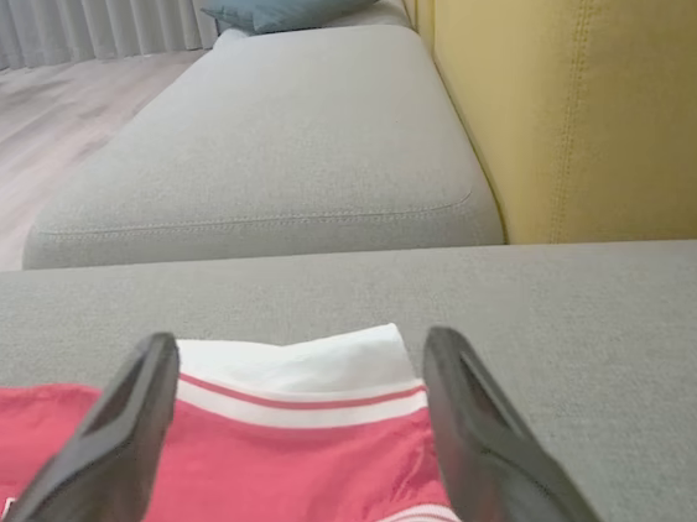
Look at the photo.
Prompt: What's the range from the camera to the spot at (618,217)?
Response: 584 millimeters.

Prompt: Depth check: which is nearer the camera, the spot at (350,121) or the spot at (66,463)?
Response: The spot at (66,463).

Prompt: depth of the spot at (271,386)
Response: 298 millimeters.

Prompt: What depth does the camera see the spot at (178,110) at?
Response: 963 millimeters.

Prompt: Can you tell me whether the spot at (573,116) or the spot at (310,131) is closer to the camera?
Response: The spot at (573,116).

